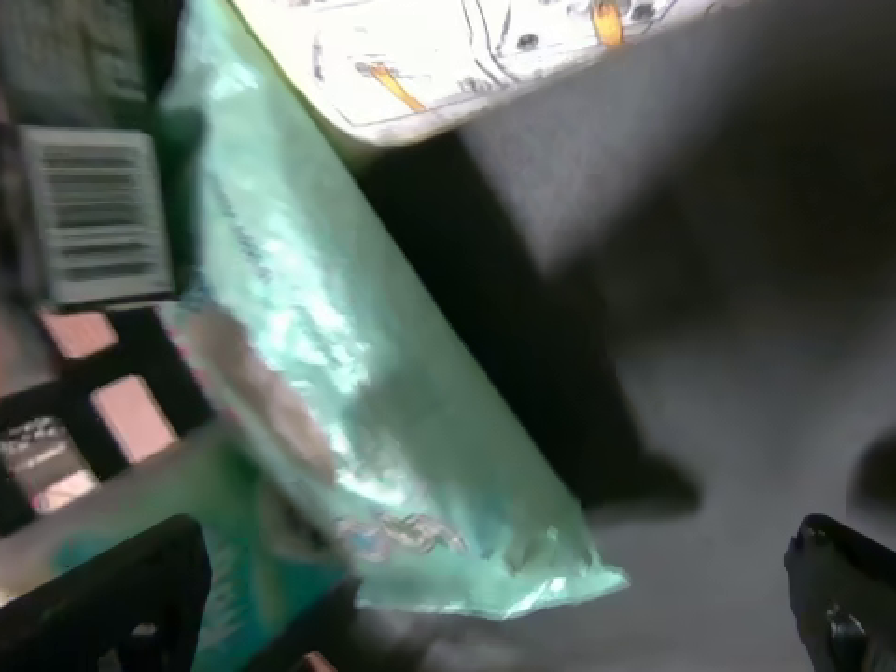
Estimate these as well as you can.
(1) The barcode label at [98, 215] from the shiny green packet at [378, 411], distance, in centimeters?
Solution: 6.3 cm
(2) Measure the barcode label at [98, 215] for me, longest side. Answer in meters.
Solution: 0.032 m
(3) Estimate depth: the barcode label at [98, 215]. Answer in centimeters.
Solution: 11.0 cm
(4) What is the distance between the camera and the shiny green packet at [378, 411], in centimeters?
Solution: 10.3 cm
